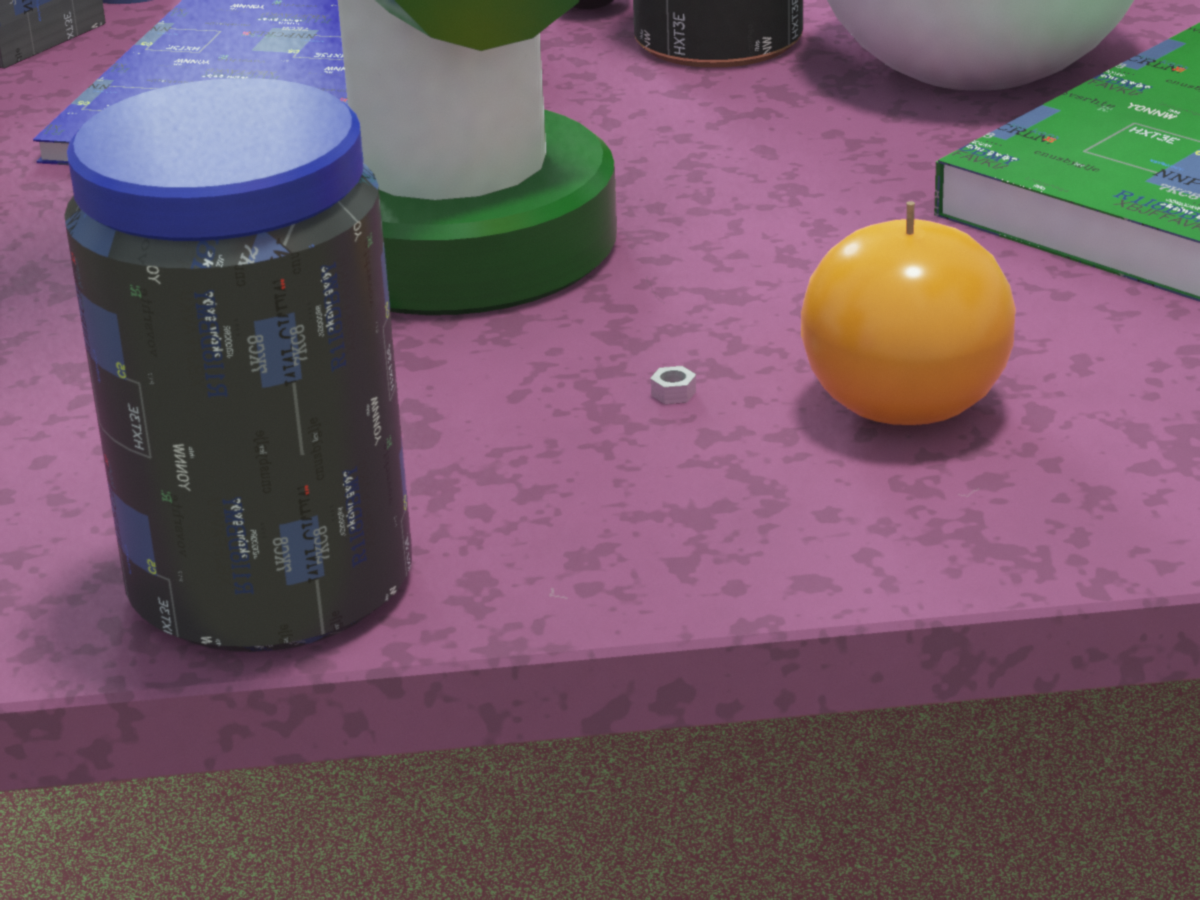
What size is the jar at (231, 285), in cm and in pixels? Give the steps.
Actual span ≈ 15.8 cm
Endpoints: (206, 80), (277, 649)
Span in pixels = √((277 − 206)² + (649 − 80)²) = 573 px
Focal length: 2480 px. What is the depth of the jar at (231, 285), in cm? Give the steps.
Distance = focal length × actual span ÷ span in pixels = 2480 × 15.8 ÷ 573 = 68.4 cm
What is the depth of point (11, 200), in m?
0.97
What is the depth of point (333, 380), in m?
0.66
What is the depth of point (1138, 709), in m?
1.96
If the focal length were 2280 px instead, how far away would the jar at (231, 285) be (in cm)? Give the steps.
Distance = focal length × actual span ÷ span in pixels = 2280 × 15.8 ÷ 573 = 62.9 cm
